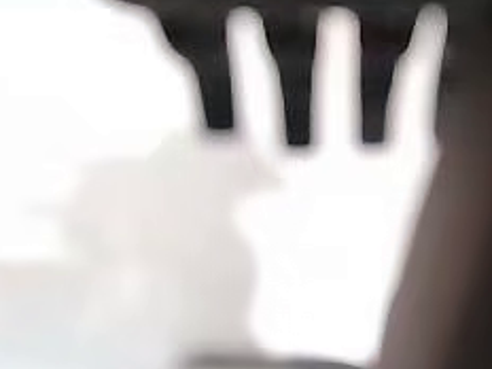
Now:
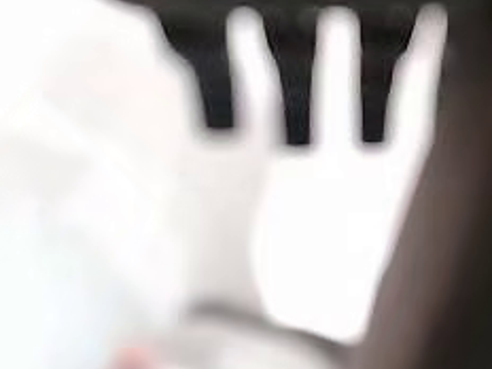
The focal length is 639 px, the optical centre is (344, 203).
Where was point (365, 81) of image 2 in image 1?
on the gripper
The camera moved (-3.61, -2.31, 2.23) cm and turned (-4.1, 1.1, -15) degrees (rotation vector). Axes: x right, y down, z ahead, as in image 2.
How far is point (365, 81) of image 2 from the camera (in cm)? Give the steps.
Same point in image 1: it moves with the camera, so can't triangulate
Estimated depth ≈ 17.2 cm
